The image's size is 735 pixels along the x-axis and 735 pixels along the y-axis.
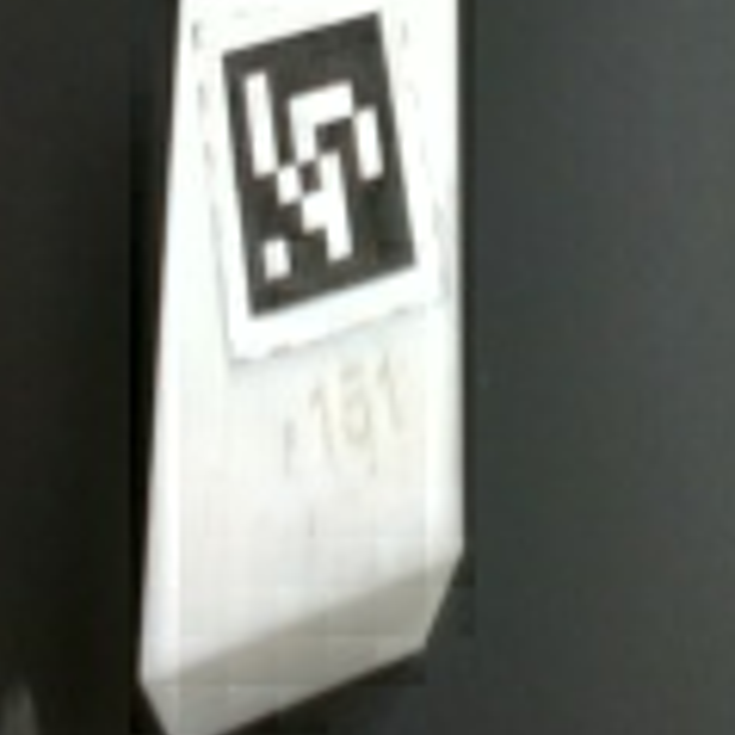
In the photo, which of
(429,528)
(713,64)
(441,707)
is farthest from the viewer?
(713,64)

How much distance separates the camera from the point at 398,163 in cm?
11.4

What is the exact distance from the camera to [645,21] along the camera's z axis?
16.5 cm

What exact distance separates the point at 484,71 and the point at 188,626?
8.2 centimetres

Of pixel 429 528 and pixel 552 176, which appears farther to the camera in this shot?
pixel 552 176

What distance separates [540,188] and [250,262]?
64mm

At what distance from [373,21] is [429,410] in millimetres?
29

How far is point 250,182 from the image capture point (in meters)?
0.112

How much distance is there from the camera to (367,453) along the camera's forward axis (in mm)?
107

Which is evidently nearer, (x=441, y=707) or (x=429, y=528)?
(x=429, y=528)

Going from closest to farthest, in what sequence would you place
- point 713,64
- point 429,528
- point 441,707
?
point 429,528 → point 441,707 → point 713,64

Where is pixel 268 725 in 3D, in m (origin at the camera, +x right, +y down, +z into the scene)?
(-0.014, 0.028, 0.138)

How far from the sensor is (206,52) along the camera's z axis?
11.5 cm

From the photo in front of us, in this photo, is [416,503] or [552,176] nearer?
[416,503]

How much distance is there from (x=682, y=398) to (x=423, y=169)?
0.060m

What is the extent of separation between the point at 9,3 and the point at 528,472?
0.302ft

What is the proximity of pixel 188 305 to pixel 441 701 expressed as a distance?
0.054 m

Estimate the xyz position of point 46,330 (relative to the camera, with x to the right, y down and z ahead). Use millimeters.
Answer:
(-48, -3, 146)

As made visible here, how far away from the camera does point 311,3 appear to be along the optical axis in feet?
0.386

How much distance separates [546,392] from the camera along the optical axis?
5.93 inches

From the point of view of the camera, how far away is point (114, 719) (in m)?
0.137

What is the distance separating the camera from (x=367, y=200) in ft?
0.369

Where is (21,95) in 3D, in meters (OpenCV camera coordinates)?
(-0.054, -0.024, 0.153)
